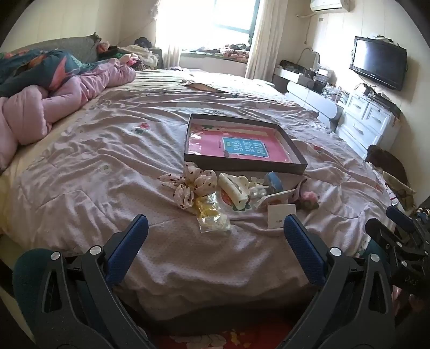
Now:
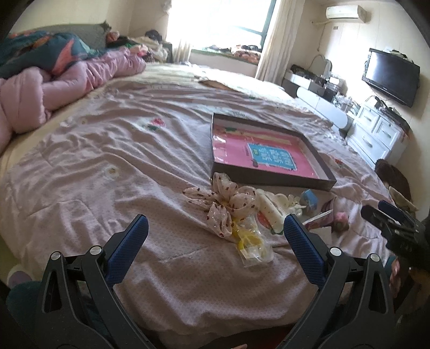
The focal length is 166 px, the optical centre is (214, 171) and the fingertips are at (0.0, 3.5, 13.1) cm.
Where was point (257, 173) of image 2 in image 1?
[227, 161]
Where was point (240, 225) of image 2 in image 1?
[202, 201]
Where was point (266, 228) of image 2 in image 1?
[229, 205]
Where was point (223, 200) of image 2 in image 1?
[189, 183]
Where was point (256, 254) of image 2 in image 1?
[212, 223]
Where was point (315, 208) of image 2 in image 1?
[281, 188]
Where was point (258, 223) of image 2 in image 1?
[221, 201]
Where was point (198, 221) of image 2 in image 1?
[168, 198]
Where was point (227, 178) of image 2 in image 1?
[194, 165]
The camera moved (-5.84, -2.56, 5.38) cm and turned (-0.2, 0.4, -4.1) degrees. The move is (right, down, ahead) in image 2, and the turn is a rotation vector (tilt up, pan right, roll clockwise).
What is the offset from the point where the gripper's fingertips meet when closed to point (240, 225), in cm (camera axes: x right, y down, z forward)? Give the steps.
In image 1: (202, 201)
Lens distortion: small
Without the rotation = (202, 201) rotated by (0.2, -0.4, 4.1) degrees = (199, 199)
Disparity in x = 199 - 240 = -41 px
Pixels from centre = 199 - 214 = -15 px
Depth = (focal length · move right - pixels from centre · move ahead) / disparity = (166 · (-5.84) - (-15) · 5.38) / (-41) = (-969.44 - (-80.7)) / (-41) = -888.74 / (-41) = 21.7 cm
Right of the camera ≈ 3.6 cm
Down from the camera ≈ 7.4 cm
Offset = (right, down, depth) - fingertips = (3.6, 7.4, 21.7) - (0.0, 3.5, 13.1) = (3.6, 3.9, 8.6) cm
Between the fingers? no
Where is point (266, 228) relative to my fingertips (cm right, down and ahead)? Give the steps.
In image 1: (229, 205)
Lens distortion: too large to triangulate
Estimated depth ≈ 23.1 cm
Right of the camera ≈ 7.9 cm
Down from the camera ≈ 8.6 cm
Offset = (right, down, depth) - fingertips = (7.9, 8.6, 23.1) - (0.0, 3.5, 13.1) = (7.9, 5.1, 10.0) cm
Between the fingers? no
